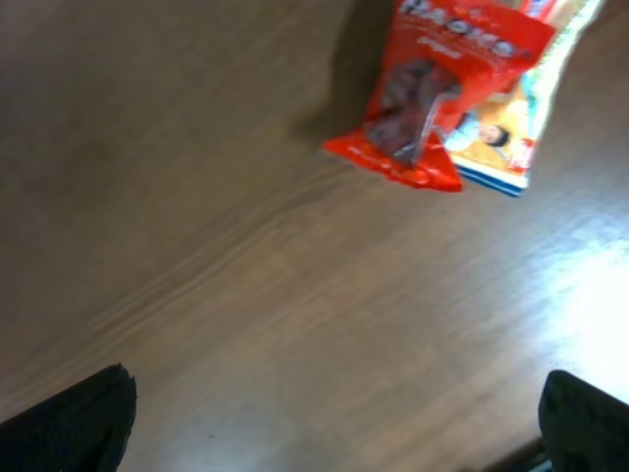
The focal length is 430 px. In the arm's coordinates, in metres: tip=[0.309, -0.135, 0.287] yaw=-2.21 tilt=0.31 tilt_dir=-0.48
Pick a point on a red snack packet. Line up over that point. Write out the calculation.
Red snack packet: pixel (465, 43)
Where the gripper would land: (354, 232)
Gap right in the picture ≈ 0.077 m
Gap up in the picture ≈ 0.142 m
Picture right, in the arm's axes = (cos(yaw), sin(yaw)) = (cos(-2.21), sin(-2.21)) = (-0.597, -0.803)
Picture up, in the arm's axes = (-sin(yaw), cos(yaw)) = (0.803, -0.597)
Move = gap right × picture right + gap up × picture up = 0.077 × (-0.597, -0.803) + 0.142 × (0.803, -0.597) = (0.068, -0.147) m
Goal = tip + move = (0.309, -0.135) + (0.068, -0.147) = (0.377, -0.282) m
Distance to move = √(0.068² + (-0.147)²) = 0.162 m
Lined up to begin with (within 0.02 m)? 0.162 ≥ 0.02, so no
